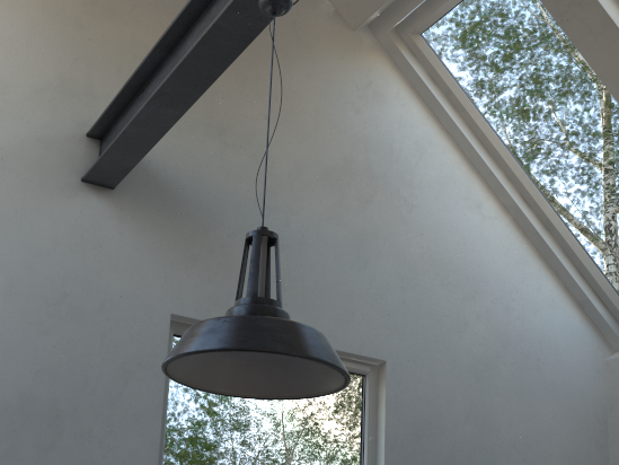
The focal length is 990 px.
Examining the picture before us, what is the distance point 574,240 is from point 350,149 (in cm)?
113

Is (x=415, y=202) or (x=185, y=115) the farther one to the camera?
(x=415, y=202)

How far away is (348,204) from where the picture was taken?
441 centimetres

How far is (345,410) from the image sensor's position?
4.15 metres

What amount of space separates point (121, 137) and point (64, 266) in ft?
1.81

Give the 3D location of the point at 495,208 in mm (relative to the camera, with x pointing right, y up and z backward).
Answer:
(829, 98, -4839)

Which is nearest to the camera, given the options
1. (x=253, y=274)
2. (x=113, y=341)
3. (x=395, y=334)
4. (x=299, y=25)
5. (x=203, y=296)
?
(x=253, y=274)

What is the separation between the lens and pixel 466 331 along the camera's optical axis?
4517 millimetres

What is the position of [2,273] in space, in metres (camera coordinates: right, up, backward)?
(-1.10, -0.14, -3.48)

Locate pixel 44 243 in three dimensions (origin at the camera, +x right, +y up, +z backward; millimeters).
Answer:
(-975, -29, -3608)

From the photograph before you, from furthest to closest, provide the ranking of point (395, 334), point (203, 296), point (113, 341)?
point (395, 334) > point (203, 296) > point (113, 341)

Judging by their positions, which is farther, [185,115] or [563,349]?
[563,349]

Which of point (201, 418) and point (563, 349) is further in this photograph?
point (563, 349)

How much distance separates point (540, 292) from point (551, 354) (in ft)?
0.94

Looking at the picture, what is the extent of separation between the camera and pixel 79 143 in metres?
3.82

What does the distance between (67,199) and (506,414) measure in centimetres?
212

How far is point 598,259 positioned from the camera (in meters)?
4.84

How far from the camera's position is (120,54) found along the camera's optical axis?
4.06m

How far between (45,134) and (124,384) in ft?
3.32

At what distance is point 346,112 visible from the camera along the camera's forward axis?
4573mm

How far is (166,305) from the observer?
12.4 ft

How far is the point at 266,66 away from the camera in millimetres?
4427

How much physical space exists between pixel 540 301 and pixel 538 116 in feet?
2.70
